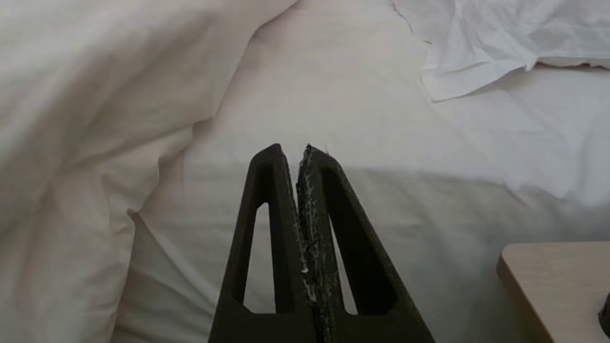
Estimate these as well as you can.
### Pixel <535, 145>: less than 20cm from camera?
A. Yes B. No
B

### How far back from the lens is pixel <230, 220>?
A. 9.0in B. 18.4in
B

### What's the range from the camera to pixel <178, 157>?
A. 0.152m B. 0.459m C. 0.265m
B

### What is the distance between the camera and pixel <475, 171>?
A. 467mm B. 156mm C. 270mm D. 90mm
A

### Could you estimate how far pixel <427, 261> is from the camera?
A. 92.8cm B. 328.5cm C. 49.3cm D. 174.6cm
C

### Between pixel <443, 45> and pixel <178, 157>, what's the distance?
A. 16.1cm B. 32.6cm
B

